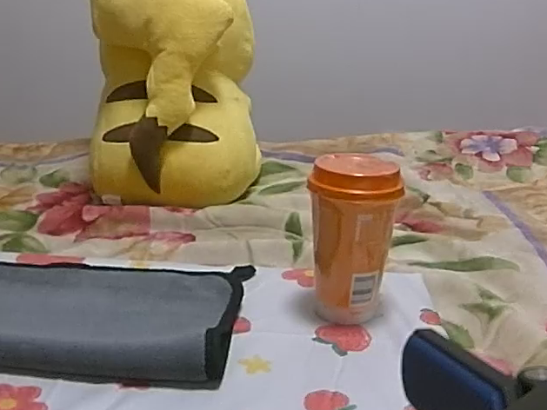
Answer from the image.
Confirm or deny: the orange cup at (356, 189) is wider than 1.3 inches.
Yep
Quick check: how far is the orange cup at (356, 189) from the Pikachu plush at (173, 29)? Measure in inches. Digits only.
15.5
What is the length of the orange cup at (356, 189) at its widest or tallest, whichever is longer? Measure in inches. Digits only.
5.7
